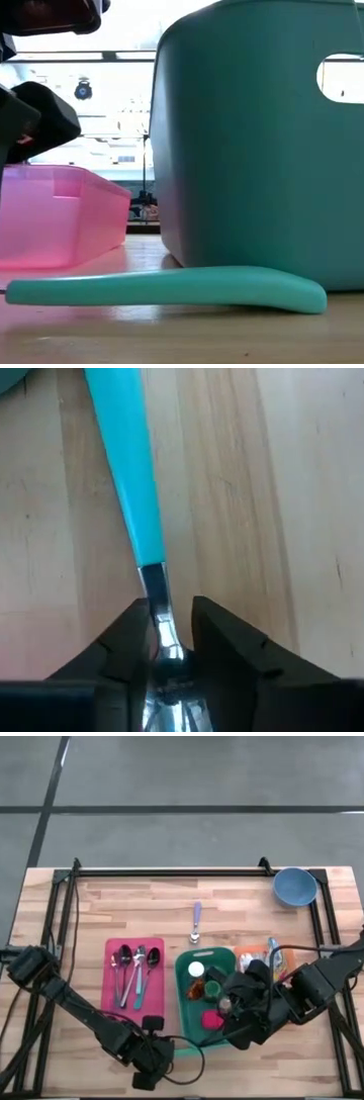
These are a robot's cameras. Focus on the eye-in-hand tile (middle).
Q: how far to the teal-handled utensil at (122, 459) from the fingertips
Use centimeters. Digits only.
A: 5.1
